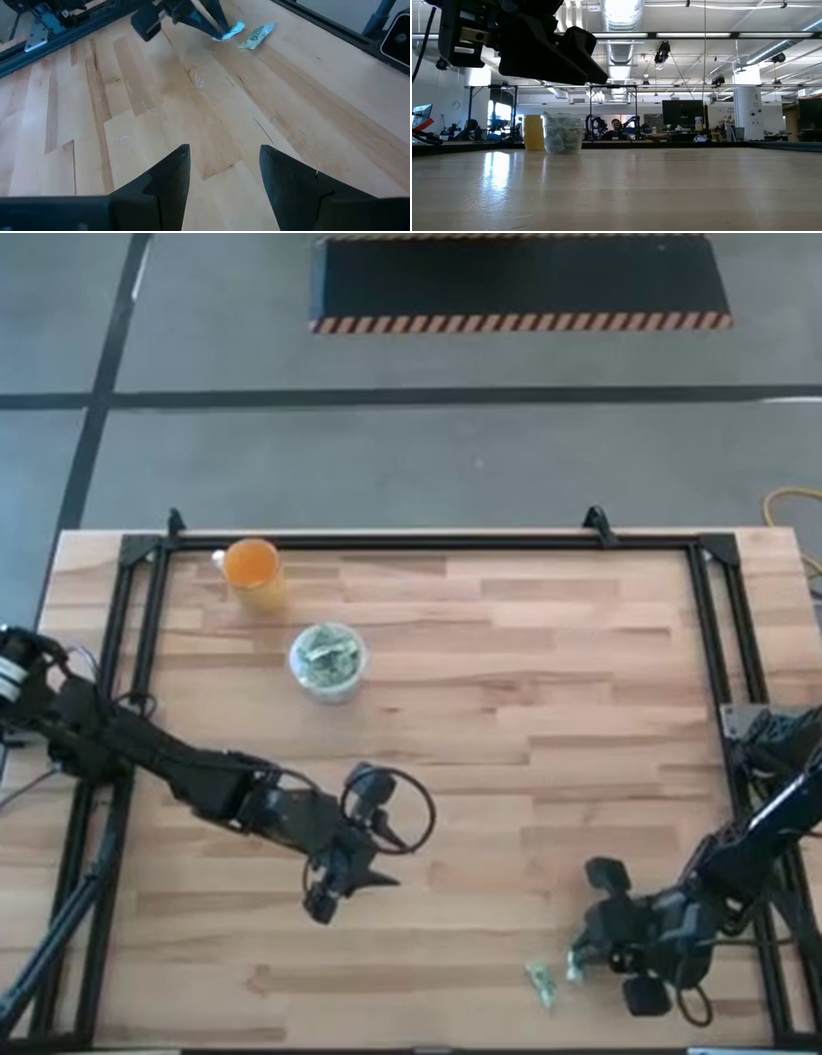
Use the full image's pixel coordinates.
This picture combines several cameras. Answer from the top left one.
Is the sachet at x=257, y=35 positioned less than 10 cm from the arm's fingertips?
no
